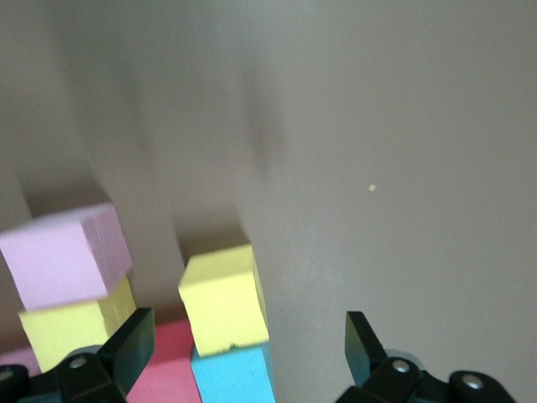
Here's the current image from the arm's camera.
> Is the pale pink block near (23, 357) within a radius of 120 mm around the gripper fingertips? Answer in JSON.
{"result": false}
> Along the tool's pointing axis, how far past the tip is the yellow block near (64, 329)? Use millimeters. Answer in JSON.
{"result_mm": 76}
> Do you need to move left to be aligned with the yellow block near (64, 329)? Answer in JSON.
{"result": true}
